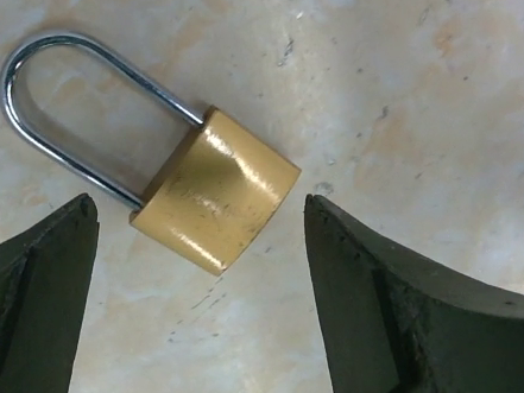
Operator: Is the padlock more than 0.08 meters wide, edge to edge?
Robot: No
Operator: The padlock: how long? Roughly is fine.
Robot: 0.11 meters.
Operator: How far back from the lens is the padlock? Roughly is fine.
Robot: It's 0.18 meters away.
